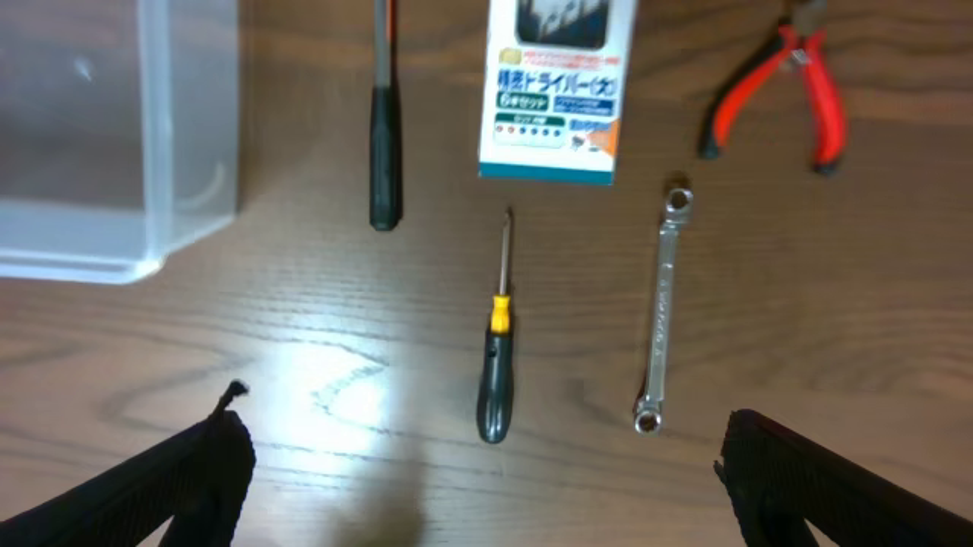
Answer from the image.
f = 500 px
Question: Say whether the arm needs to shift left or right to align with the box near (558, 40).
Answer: right

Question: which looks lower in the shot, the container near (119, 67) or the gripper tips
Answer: the gripper tips

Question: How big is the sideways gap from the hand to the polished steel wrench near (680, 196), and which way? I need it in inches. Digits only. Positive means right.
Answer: +4.7

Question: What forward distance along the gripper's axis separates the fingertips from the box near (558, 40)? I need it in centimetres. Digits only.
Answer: 21.5

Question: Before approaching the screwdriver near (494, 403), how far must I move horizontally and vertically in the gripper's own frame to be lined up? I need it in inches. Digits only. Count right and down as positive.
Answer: [+0.3, +5.3]

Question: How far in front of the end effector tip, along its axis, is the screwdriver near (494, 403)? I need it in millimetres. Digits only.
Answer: 177

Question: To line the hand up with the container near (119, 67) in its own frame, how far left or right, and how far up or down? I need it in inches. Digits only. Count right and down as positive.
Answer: [-8.2, -2.4]

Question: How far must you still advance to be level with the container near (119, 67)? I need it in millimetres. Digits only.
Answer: 227

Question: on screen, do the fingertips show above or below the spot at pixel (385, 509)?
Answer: above

